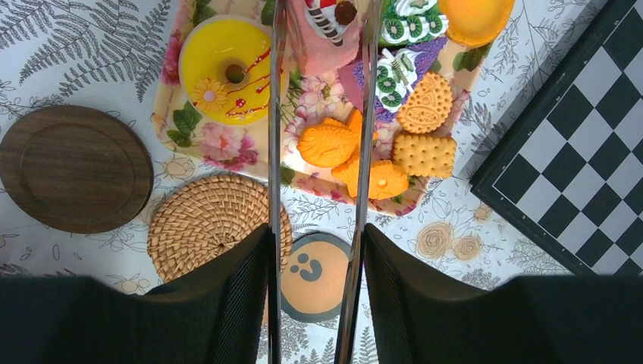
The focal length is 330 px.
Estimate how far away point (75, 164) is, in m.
0.21
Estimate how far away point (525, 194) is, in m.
0.29
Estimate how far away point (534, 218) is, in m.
0.30
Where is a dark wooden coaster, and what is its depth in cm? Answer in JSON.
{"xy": [76, 174], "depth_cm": 21.7}
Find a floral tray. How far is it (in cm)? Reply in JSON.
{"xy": [230, 147], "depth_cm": 23.8}
